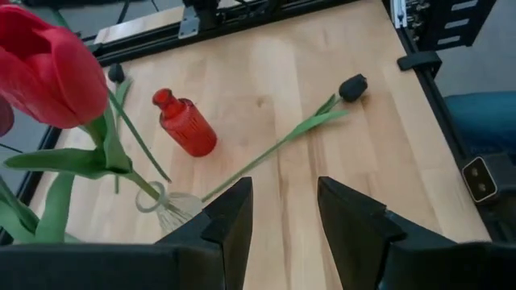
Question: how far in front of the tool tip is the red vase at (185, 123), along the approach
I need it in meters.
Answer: 0.272 meters

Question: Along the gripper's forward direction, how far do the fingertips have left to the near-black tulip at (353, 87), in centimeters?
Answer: 30.9 centimeters

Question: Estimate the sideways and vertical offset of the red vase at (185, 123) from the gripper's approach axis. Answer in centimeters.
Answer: left by 12.0 centimeters, down by 4.1 centimeters

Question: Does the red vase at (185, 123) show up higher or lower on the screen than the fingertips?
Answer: higher

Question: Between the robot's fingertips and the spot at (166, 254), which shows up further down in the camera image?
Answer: the spot at (166, 254)

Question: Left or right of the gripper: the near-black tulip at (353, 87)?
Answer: right

